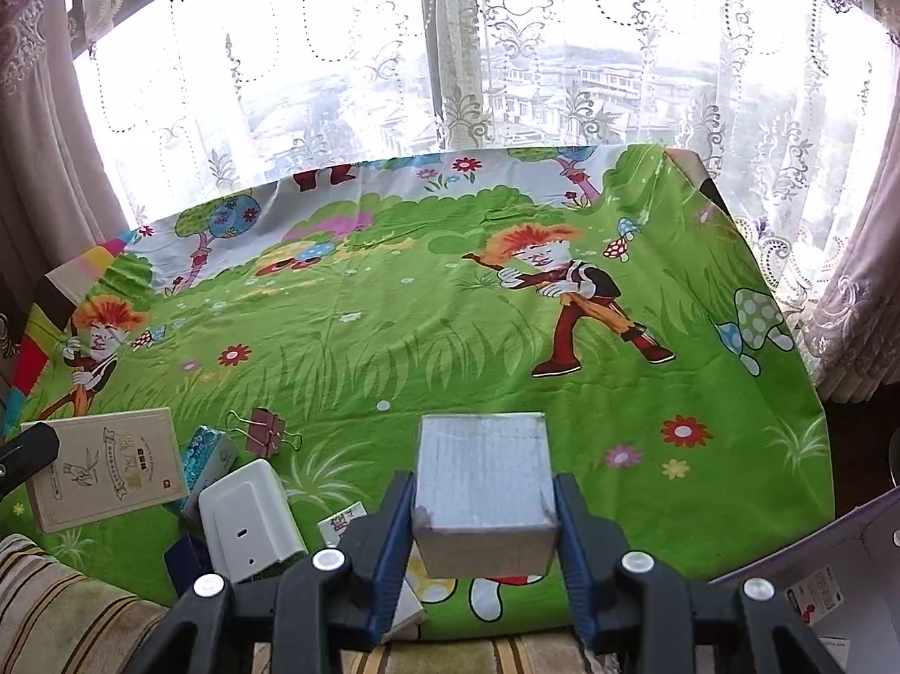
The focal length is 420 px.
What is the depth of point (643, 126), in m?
0.580
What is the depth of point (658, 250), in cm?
39.0
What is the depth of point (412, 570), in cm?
21.1
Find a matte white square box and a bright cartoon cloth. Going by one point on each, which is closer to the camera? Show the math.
Matte white square box: at (484, 518), depth ≈ 10.2 cm
Bright cartoon cloth: at (582, 286), depth ≈ 39.2 cm
Depths: 10.2 < 39.2
Answer: matte white square box
